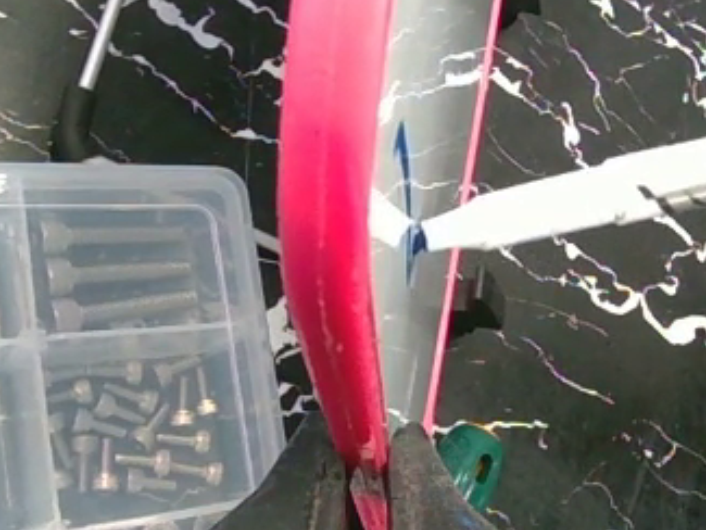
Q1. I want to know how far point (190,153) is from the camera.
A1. approximately 13.1 in

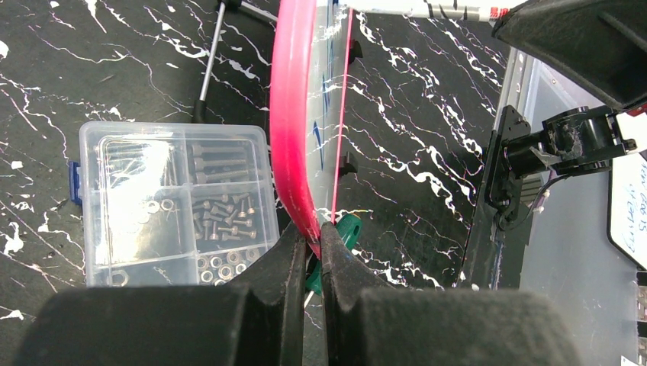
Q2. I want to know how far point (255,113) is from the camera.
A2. approximately 13.1 in

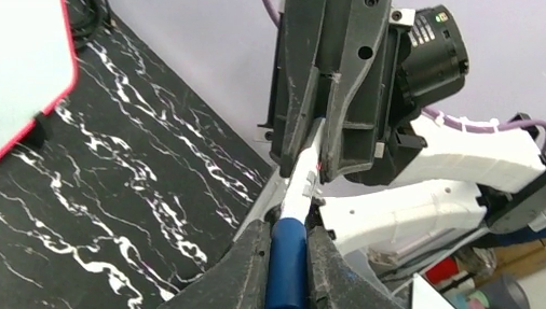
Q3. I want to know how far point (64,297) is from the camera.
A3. approximately 17.7 in

